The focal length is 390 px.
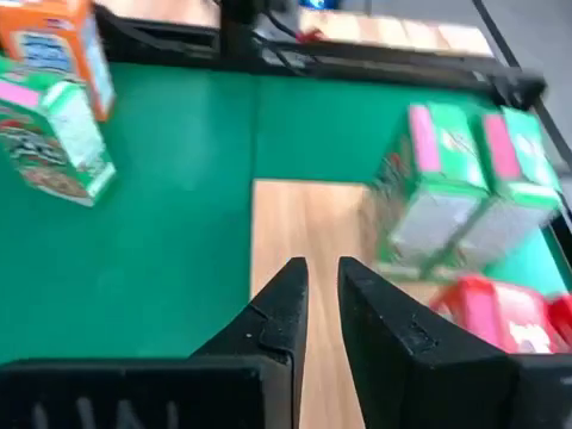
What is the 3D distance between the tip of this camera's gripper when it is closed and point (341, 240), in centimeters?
22.1

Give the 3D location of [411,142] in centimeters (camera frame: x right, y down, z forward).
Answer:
(7.6, -4.4, 23.6)

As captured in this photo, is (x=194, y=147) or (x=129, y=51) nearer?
(x=194, y=147)

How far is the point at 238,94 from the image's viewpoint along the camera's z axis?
0.49 metres

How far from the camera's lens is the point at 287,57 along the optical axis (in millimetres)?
509

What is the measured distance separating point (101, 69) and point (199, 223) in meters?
0.20

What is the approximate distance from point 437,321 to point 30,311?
34.0cm

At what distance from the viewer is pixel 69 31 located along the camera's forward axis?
13.92 inches

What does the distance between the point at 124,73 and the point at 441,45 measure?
462 millimetres

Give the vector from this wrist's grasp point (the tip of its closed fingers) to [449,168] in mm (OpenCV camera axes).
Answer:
(79, -44, 108)

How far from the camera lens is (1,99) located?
0.28 metres

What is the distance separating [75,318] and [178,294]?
0.08 metres

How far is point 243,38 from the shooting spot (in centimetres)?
48.0

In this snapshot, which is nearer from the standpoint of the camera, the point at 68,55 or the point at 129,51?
the point at 68,55

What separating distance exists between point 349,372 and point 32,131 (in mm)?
294

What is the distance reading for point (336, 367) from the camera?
0.27 metres

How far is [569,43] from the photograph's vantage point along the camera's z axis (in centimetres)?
224.0

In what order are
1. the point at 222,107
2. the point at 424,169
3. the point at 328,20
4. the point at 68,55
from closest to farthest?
the point at 424,169
the point at 68,55
the point at 222,107
the point at 328,20

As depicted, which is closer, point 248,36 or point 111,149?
point 111,149

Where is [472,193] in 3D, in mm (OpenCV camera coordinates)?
(104, -12, 215)

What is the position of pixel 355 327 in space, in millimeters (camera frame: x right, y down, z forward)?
(16, 25, 87)

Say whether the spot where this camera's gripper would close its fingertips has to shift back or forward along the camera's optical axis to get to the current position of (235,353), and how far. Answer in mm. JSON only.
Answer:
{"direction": "back", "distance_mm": 50}

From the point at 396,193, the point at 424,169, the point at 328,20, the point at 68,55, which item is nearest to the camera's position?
the point at 424,169

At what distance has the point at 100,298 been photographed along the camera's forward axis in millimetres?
325

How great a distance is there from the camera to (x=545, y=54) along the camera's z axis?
2.13 m

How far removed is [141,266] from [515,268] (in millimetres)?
359

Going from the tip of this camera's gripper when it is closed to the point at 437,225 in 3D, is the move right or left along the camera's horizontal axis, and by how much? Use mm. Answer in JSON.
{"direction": "right", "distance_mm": 81}
